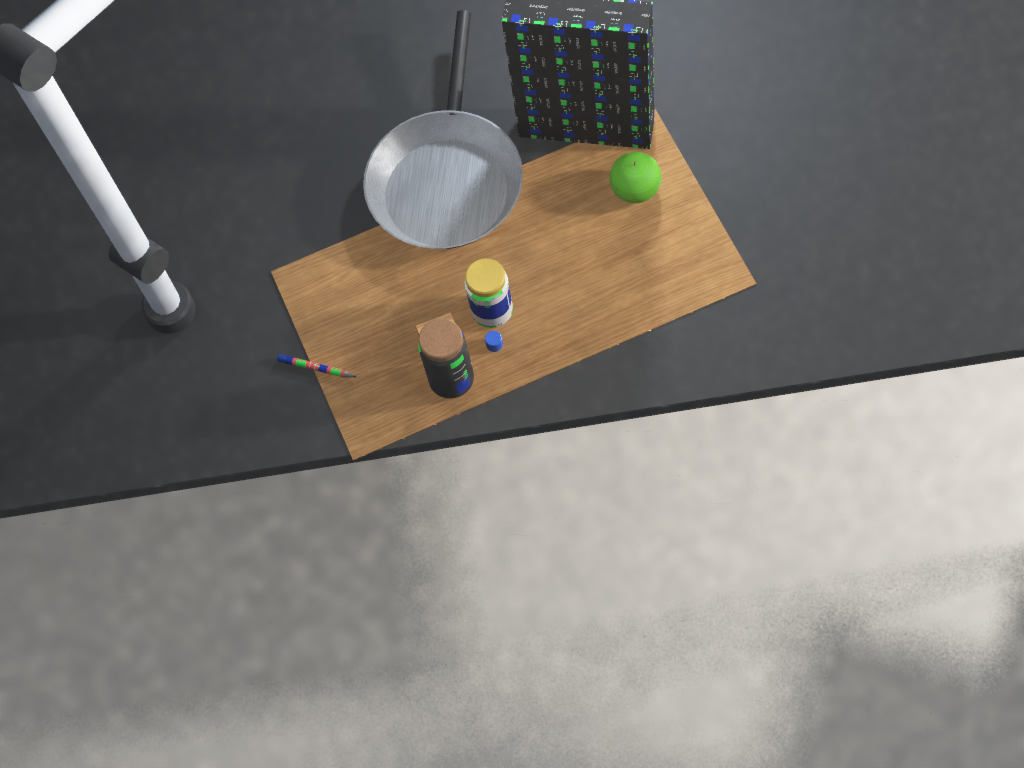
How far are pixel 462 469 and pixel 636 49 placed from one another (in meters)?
1.213

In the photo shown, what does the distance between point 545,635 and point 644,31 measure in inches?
51.31

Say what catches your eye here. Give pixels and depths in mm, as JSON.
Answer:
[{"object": "pan", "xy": [444, 170], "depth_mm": 2643}, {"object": "marker", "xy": [313, 366], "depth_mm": 2516}]

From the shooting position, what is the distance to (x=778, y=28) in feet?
8.884

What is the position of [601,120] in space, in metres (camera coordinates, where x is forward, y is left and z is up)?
(2.581, -0.133, 0.392)

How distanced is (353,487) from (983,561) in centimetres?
121.0

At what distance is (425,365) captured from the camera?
7.900 ft

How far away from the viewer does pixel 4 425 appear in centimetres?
253.3

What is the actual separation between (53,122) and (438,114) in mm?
718

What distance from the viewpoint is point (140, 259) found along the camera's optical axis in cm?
239.6

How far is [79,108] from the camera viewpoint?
9.043 feet

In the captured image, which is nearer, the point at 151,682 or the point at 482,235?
the point at 482,235

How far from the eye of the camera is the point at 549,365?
249.6cm

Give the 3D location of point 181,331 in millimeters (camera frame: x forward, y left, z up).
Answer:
(2573, 490, 78)

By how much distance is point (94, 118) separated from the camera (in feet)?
9.009

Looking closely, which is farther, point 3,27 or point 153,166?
point 153,166

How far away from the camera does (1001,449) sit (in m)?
3.327

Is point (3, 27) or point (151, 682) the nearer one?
point (3, 27)
